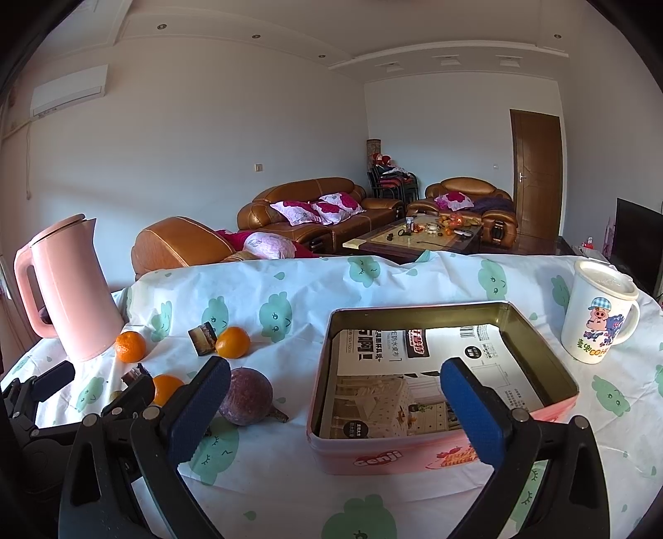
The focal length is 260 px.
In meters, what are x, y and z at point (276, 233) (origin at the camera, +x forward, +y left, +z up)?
(2.122, 0.497, 0.452)

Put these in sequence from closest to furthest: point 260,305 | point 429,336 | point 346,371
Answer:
point 346,371, point 429,336, point 260,305

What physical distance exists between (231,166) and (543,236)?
4620 mm

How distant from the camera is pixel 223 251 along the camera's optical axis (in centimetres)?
114.2

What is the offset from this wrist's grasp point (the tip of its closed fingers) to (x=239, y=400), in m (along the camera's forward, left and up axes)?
(0.035, 0.071, -0.047)

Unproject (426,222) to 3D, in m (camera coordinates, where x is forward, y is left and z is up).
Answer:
(2.091, -0.812, 0.553)

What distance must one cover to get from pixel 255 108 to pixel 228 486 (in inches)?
127.10

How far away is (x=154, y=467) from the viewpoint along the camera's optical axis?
0.04 metres

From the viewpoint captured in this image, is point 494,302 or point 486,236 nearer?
point 494,302

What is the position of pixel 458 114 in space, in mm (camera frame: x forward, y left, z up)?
(3106, -2046, 2815)

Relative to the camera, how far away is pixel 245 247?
1.36 m

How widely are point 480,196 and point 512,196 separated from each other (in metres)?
0.75

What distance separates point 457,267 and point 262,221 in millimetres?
2336

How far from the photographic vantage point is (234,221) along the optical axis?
8.312 ft

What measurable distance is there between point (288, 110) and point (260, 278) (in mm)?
3303

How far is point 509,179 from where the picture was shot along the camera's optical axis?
3.10m

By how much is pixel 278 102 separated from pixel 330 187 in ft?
4.52

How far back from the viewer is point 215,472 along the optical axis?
136 millimetres

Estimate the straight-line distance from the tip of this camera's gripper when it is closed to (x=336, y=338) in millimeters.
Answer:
137

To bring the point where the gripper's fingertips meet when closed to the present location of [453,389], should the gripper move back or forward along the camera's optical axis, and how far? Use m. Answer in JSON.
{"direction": "back", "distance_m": 0.039}

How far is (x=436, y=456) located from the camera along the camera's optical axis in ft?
0.41

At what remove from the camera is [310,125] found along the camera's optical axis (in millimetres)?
3035

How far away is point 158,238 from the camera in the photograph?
107.0 cm

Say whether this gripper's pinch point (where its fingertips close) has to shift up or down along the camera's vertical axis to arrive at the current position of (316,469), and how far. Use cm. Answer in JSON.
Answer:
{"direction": "down", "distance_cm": 9.3}

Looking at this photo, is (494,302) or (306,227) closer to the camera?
(494,302)

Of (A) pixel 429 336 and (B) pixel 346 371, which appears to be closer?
(B) pixel 346 371

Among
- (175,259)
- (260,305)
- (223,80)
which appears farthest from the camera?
(223,80)
